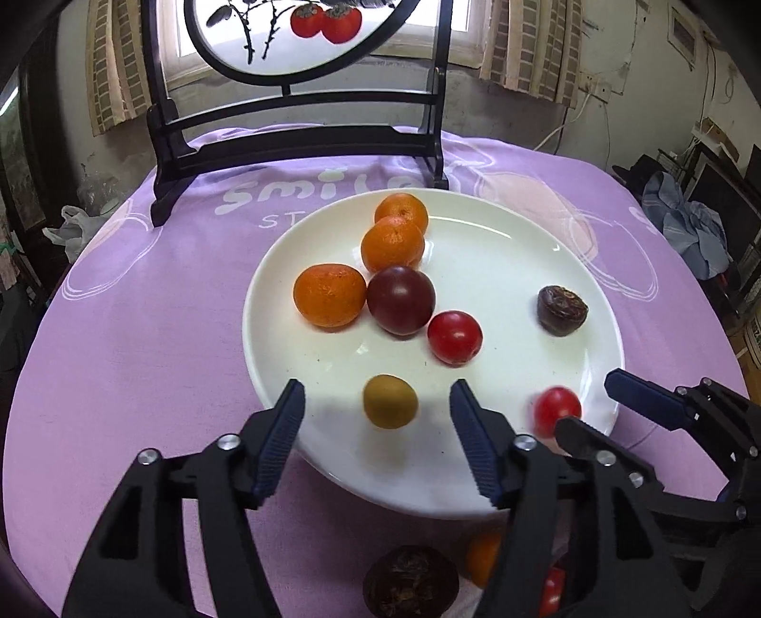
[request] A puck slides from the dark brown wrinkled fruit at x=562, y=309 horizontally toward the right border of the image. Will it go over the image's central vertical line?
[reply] no
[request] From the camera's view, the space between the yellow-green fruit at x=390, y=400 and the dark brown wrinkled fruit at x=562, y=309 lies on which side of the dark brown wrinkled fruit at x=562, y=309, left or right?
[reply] left
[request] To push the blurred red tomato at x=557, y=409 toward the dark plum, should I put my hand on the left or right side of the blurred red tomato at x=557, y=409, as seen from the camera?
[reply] right
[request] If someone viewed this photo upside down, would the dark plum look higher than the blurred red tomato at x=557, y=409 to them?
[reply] no
